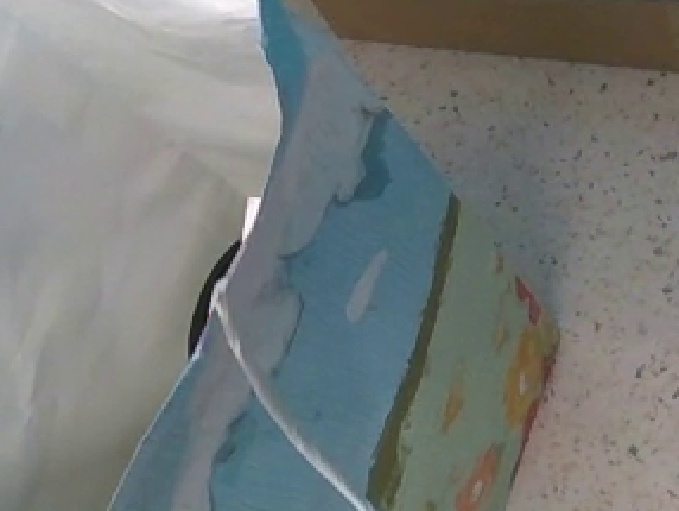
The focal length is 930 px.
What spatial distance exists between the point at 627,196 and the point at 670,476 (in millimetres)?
120

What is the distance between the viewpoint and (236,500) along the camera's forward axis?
0.201 meters

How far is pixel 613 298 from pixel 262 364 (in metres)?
0.245

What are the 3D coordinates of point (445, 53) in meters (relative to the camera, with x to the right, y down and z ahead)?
(0.054, -0.104, 0.481)

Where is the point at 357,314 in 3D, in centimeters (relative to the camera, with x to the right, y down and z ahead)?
(0.4, 1.5, 23.4)

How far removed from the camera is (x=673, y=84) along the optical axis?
0.425 metres

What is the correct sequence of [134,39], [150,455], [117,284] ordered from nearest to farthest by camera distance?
[150,455] → [134,39] → [117,284]

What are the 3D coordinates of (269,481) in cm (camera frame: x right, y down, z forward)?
(-1.6, 5.1, 21.2)

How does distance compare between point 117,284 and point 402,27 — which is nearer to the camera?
point 117,284

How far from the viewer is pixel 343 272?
0.225m

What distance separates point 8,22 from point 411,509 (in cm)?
18.8

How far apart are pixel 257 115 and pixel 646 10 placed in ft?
0.626

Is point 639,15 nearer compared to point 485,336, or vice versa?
point 485,336

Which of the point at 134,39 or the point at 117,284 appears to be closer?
the point at 134,39

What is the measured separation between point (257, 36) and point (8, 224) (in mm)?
122

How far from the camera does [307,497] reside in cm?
22.9

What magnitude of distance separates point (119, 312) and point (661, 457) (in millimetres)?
216

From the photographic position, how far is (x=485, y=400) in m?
0.326

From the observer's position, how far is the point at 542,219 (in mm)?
426

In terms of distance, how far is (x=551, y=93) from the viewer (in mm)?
447

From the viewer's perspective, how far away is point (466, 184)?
17.66 inches

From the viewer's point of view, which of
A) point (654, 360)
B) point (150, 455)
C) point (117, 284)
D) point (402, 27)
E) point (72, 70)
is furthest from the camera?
point (402, 27)

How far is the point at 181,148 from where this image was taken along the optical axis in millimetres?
337
